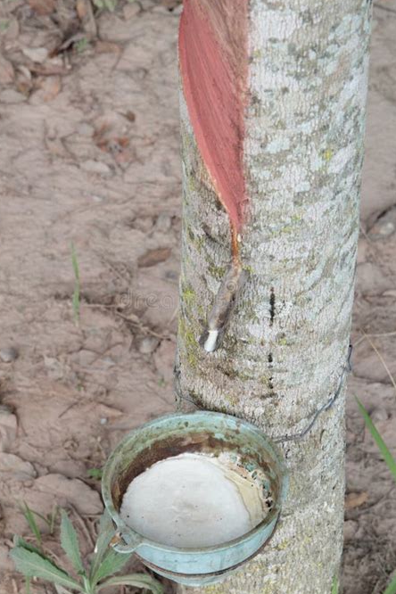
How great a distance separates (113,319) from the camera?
2.78m

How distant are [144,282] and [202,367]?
53.8 inches

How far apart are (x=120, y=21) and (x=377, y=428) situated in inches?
97.3

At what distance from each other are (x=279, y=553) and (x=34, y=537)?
2.53 ft

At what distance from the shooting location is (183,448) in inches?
61.3

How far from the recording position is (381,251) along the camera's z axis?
3.03m

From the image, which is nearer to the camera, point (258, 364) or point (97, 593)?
point (258, 364)

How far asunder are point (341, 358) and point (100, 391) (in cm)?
115

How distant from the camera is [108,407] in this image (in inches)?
98.8

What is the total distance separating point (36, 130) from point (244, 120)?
2.41 meters

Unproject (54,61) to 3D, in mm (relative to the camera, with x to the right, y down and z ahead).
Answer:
(-653, -1072, 3744)

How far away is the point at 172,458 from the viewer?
1.55m

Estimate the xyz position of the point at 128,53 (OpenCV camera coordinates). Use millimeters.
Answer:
(-323, -1138, 3830)

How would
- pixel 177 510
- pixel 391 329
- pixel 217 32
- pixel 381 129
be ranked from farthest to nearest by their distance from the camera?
pixel 381 129 > pixel 391 329 > pixel 177 510 > pixel 217 32

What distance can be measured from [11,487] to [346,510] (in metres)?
0.94

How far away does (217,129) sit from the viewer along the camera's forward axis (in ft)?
4.24

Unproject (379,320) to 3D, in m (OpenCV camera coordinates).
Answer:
(0.62, 0.08, 2.80)

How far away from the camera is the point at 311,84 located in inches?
46.9

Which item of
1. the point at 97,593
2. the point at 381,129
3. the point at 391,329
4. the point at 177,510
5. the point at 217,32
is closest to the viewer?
the point at 217,32

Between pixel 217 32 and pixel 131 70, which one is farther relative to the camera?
pixel 131 70

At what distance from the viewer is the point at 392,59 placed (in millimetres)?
3777

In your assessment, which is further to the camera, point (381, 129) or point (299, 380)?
point (381, 129)

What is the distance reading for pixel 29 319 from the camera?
109 inches
